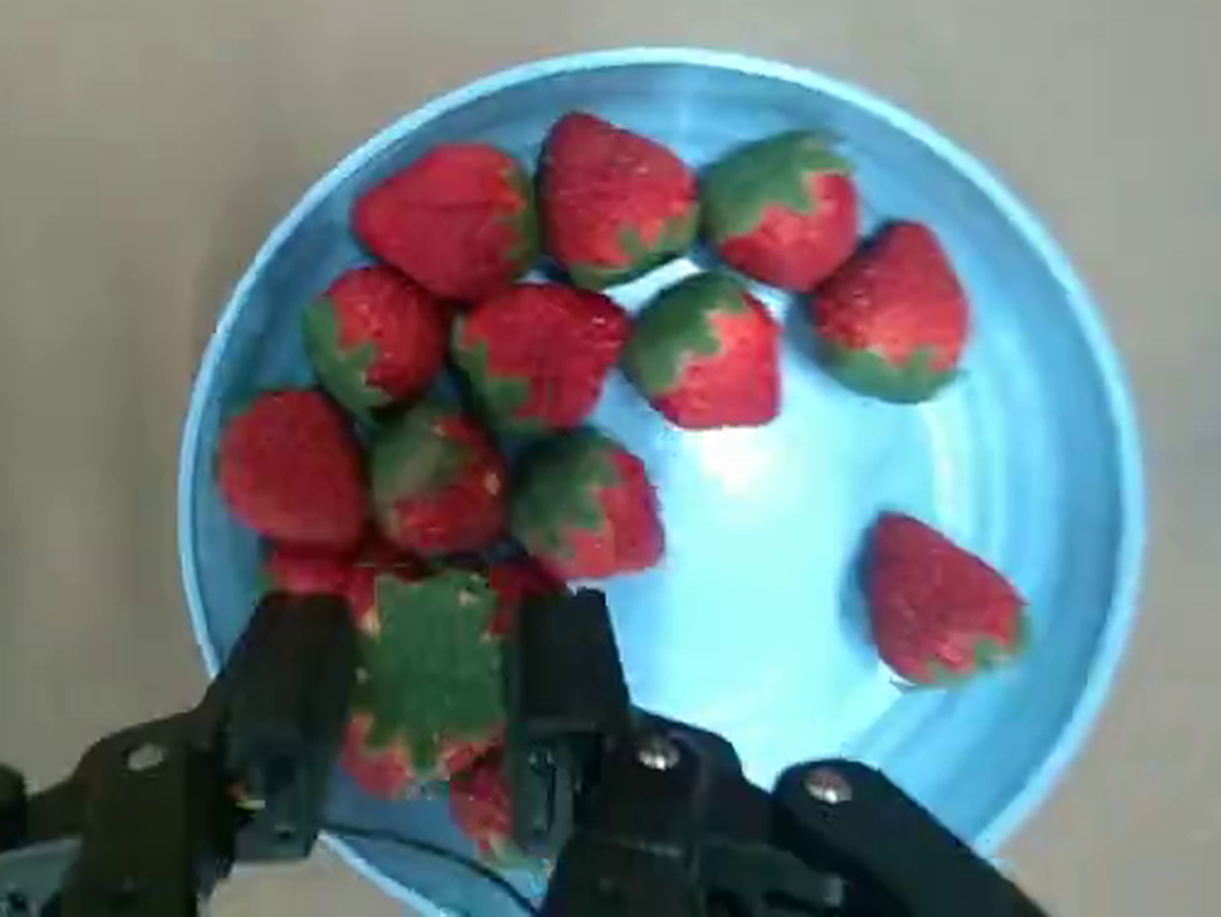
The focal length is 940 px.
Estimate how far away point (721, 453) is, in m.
0.21
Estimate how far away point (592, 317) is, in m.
0.19
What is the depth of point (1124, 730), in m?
0.22
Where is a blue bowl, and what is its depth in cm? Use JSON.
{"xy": [740, 638], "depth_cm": 21.7}
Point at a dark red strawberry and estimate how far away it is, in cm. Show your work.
Pixel: (453, 222)
Edge pixels: (395, 264), (529, 180)
Size in the image = sqrt((529 - 395)^2 + (264 - 180)^2) = 158 px
Real size: about 3.1 cm
Depth = focal length * real size / size in the image = 940 * 3.1 / 158 = 18.4 cm
